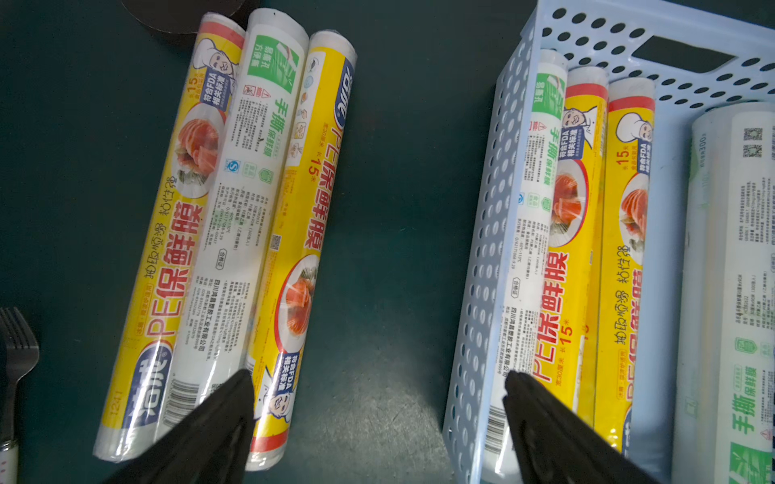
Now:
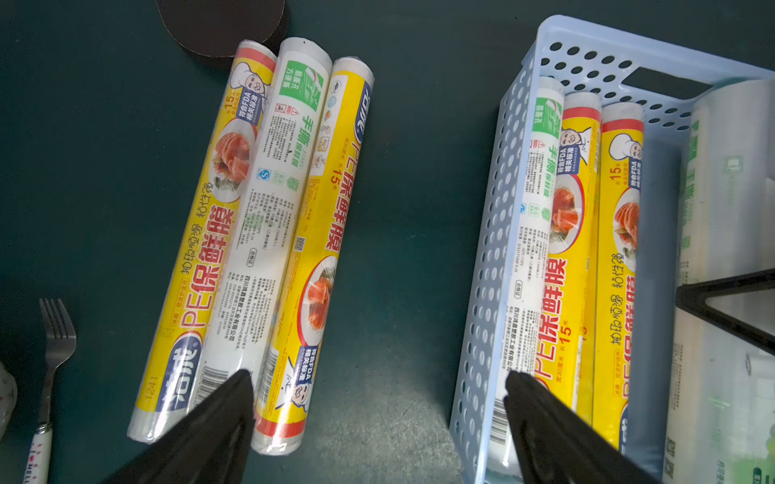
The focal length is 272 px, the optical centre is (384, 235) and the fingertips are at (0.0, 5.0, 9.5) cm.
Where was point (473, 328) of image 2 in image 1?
[466, 329]
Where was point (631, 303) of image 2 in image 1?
[637, 300]
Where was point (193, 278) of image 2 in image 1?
[159, 283]
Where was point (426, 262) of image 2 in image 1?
[416, 258]
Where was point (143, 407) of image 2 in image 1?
[109, 424]
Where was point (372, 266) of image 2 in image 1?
[358, 264]
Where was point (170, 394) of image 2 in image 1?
[138, 409]
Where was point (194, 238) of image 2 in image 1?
[158, 238]
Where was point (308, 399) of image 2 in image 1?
[289, 409]
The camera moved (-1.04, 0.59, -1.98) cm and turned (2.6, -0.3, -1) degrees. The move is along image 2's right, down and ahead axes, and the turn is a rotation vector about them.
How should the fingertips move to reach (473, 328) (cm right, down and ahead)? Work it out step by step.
Same point in image 1: (466, 329)
Lens distortion: small
With the camera's turn undone = (466, 329) rotated by (-2.6, 0.3, 1) degrees = (467, 345)
Parallax in y = 345 - 328 = 17 px
Pixels from centre = 345 - 235 = 110 px
Depth = (focal length × move down - pixels from centre × move ahead) / parallax = (272 × 0.59 - 110 × (-1.98)) / 17 = (160.48 - (-217.8)) / 17 = 378.28 / 17 = 22.3 cm
Right of the camera ≈ 7.3 cm
Down from the camera ≈ 7.1 cm
From the fingertips = (right, down, depth) - fingertips = (7.3, 7.1, 22.3) - (0.0, 5.0, 9.5) = (7.3, 2.1, 12.8) cm
Is that point where the fingertips would close? no
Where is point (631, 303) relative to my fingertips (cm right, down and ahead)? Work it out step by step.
Same point in image 1: (637, 300)
Lens distortion: small
With the camera's turn undone = (637, 300) rotated by (-2.6, 0.3, 1) degrees = (642, 318)
Parallax in y = 318 - 303 = 15 px
Pixels from centre = 318 - 235 = 83 px
Depth = (focal length × move down - pixels from centre × move ahead) / parallax = (272 × 0.59 - 83 × (-1.98)) / 15 = (160.48 - (-164.34)) / 15 = 324.82 / 15 = 21.7 cm
Right of the camera ≈ 19.9 cm
Down from the camera ≈ 5.1 cm
From the fingertips = (right, down, depth) - fingertips = (19.9, 5.1, 21.7) - (0.0, 5.0, 9.5) = (19.9, 0.1, 12.2) cm
Is that point where the fingertips would close? no
